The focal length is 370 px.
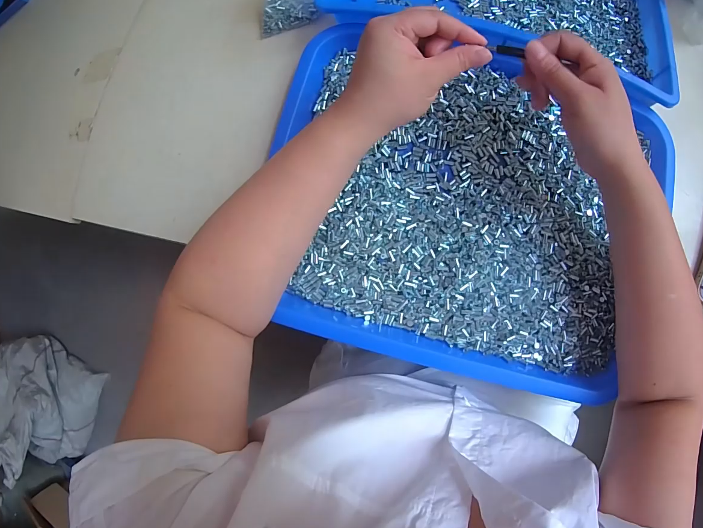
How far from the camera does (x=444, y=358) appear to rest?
30.8 centimetres

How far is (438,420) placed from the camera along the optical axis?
25.1cm

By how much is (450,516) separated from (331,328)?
20.2 cm

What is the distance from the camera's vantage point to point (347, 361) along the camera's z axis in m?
0.451

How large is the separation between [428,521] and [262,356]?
0.988 meters

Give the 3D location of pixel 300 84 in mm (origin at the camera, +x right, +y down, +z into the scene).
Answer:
(-48, -171, 323)

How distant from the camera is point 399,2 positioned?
331 millimetres

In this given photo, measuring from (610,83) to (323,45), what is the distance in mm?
260

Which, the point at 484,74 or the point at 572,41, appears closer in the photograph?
the point at 572,41

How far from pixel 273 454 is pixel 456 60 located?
0.876 ft

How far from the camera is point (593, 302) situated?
28.6 cm

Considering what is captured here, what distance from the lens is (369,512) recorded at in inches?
6.95

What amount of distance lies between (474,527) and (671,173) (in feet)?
1.162

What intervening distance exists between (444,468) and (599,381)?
19.0 cm

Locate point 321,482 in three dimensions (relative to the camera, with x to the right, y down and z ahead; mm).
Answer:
(-18, 121, 182)

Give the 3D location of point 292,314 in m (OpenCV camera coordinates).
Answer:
(-0.056, 0.048, 0.347)

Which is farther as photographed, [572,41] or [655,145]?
[655,145]

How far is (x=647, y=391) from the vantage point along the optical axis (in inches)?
8.39

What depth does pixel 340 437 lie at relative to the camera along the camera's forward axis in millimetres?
200

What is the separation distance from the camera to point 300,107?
32.8 cm
